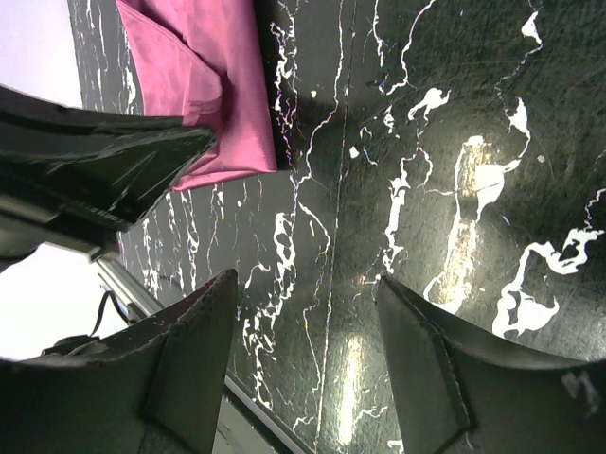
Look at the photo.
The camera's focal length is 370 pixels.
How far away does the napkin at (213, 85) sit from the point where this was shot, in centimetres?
28.7 cm
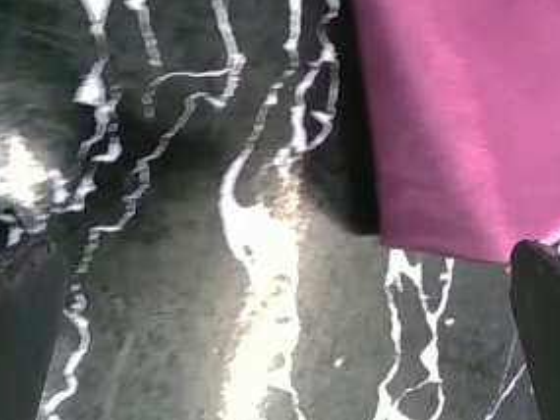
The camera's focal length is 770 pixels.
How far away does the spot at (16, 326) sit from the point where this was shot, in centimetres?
12.3 cm
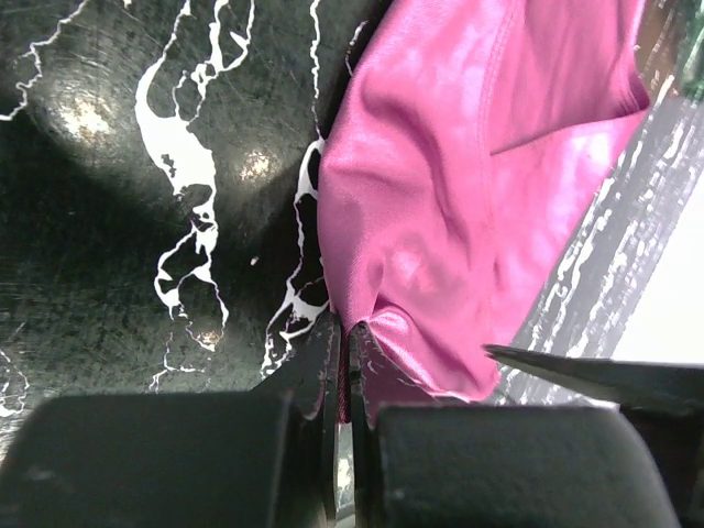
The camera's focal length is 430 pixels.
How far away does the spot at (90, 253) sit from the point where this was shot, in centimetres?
11.0 cm
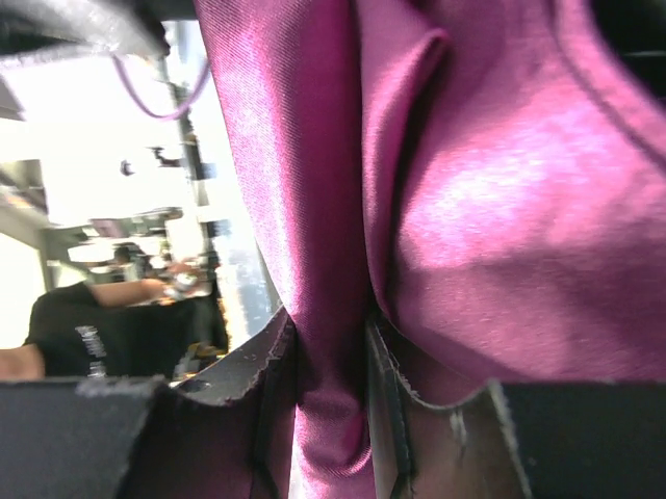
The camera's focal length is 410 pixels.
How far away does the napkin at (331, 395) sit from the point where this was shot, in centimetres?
12.1 cm
